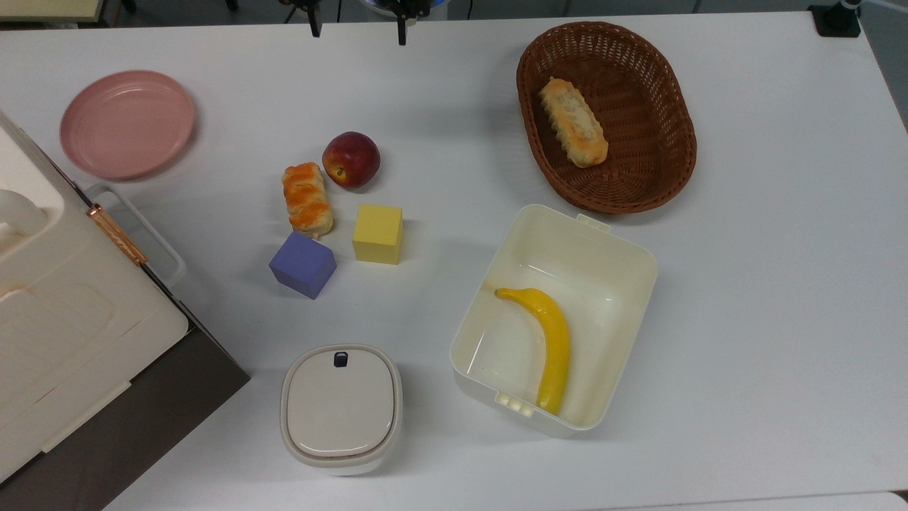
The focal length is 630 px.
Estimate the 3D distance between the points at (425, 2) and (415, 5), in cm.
1.8
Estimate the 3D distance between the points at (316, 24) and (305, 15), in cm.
1.6
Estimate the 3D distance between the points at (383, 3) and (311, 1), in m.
0.075
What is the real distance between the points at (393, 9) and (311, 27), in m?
0.096
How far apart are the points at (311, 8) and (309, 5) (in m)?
0.011
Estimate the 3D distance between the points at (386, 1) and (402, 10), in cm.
2.0
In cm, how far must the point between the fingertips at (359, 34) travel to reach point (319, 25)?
4.3
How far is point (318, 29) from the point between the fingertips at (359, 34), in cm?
4.3
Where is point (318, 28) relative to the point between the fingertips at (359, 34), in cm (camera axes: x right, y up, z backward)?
-4.3, 0.6, 0.3
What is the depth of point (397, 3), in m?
0.627
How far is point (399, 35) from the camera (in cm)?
66.4
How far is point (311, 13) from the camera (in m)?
0.649
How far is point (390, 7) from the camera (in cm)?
63.0
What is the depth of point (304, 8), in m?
0.642
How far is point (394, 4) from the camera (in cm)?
62.5
